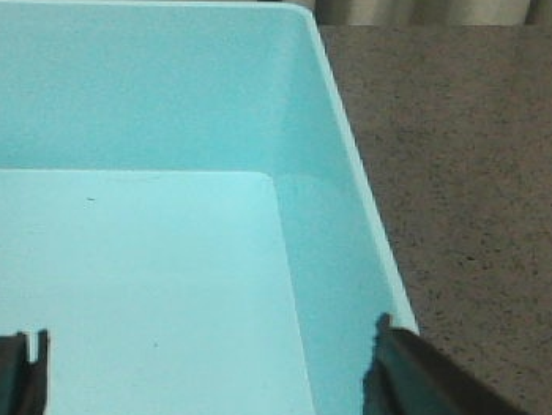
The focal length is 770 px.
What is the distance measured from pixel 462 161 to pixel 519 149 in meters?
0.042

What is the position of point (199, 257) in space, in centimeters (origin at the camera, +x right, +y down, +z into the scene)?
(-3.8, 2.5, 38.5)

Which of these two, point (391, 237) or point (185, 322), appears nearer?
point (185, 322)

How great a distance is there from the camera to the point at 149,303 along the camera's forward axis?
14.10 inches

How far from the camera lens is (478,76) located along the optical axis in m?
0.569

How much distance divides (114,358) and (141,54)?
158 mm

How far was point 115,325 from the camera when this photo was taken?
0.345 m

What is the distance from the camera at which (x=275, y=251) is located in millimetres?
395

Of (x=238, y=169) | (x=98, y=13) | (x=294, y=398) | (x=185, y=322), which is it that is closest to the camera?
(x=294, y=398)

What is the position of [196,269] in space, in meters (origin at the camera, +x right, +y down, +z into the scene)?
(-0.039, 0.030, 0.379)

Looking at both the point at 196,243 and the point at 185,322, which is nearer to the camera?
the point at 185,322

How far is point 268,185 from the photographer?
0.438 metres

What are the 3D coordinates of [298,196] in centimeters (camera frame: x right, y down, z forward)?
(1.1, -0.5, 37.0)

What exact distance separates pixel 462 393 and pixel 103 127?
13.76 inches

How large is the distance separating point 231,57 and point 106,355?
16.7cm

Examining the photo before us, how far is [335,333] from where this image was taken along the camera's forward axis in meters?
0.294

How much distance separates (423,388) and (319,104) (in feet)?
0.822

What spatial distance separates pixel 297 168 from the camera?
0.377 metres

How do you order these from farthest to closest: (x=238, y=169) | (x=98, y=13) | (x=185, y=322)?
(x=238, y=169)
(x=98, y=13)
(x=185, y=322)

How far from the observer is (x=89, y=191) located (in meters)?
0.418

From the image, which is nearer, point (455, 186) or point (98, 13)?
point (98, 13)

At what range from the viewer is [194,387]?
32.3cm

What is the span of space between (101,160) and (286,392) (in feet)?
0.587
